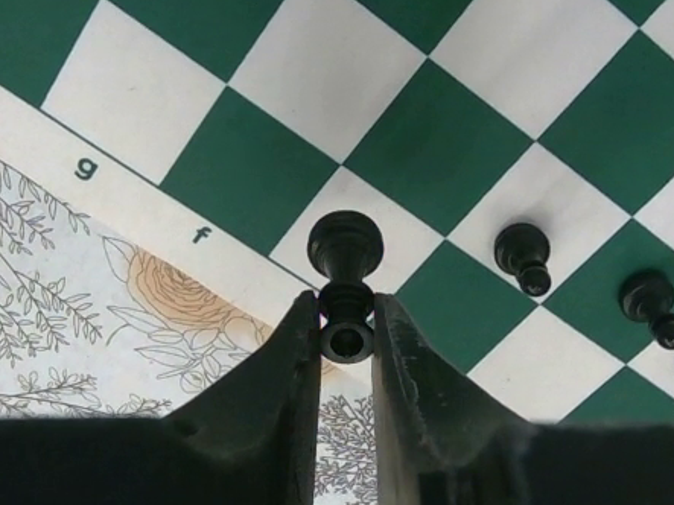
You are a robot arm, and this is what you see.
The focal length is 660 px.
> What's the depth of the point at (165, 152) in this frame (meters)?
0.182 m
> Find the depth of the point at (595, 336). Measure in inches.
7.9 in
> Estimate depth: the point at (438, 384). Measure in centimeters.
9.1 cm
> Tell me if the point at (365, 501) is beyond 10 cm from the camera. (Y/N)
Y
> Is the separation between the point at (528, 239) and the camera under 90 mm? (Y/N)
N
